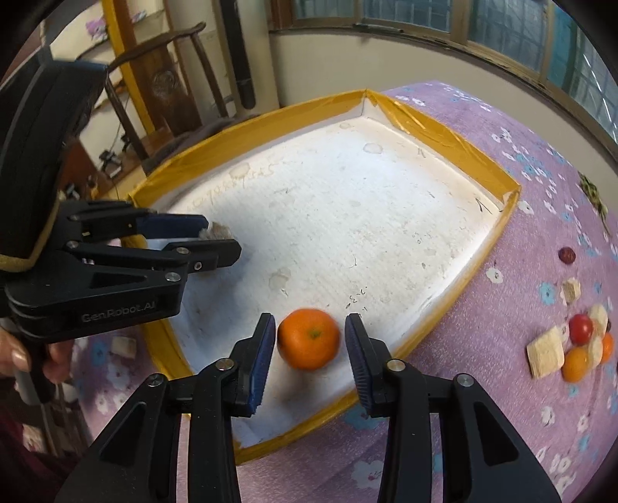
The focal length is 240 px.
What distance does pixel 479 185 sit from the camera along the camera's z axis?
0.200 meters

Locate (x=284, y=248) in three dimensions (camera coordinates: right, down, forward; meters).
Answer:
(-0.017, -0.007, 0.175)

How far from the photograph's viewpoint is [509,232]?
17.5 cm

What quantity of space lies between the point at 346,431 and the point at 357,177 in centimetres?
20.6

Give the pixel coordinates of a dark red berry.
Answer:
(567, 255)

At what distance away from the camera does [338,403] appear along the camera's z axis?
3.58 inches

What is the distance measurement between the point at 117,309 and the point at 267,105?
6.452 feet

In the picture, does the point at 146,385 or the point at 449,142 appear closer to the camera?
the point at 146,385

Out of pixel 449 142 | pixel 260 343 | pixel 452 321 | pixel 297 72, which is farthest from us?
pixel 297 72

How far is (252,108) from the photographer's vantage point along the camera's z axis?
4.969 feet

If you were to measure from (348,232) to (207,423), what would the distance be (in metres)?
0.157

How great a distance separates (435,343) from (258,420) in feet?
0.397

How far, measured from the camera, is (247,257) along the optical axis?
0.172 meters

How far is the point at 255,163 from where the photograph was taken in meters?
0.229

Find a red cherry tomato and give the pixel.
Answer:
[580,328]

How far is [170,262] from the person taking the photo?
0.100 m

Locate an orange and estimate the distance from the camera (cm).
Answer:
[309, 339], 11.8 cm

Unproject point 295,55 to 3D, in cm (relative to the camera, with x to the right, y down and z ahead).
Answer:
(-8.6, -148.3, 126.9)

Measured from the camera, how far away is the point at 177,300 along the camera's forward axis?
8.7 cm

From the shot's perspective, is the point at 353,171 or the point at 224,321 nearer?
the point at 224,321
